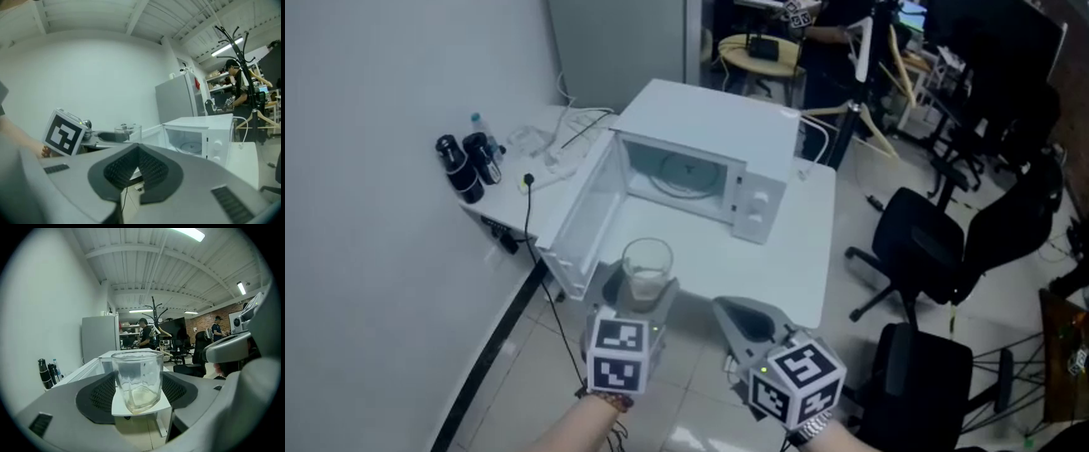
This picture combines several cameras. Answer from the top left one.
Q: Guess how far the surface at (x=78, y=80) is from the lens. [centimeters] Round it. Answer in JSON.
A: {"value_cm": 80}
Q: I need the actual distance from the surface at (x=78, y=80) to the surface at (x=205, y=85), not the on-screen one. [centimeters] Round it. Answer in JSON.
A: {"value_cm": 390}
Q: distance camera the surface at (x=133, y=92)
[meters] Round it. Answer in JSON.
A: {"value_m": 1.11}
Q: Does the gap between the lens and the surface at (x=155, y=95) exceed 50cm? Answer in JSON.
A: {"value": true}
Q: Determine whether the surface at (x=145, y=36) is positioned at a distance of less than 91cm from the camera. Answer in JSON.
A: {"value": false}
